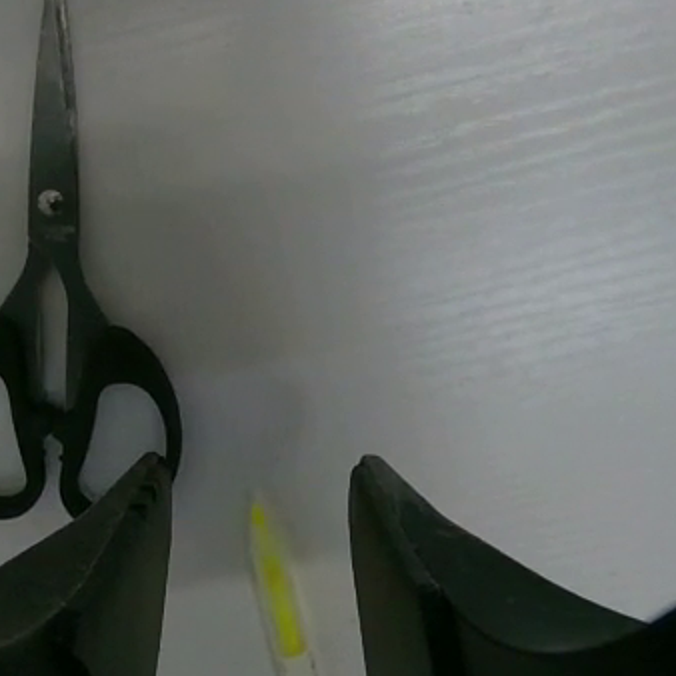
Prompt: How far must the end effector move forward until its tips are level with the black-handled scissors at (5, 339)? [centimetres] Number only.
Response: 3

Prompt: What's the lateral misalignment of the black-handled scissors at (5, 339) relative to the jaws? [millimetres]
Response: 53 left

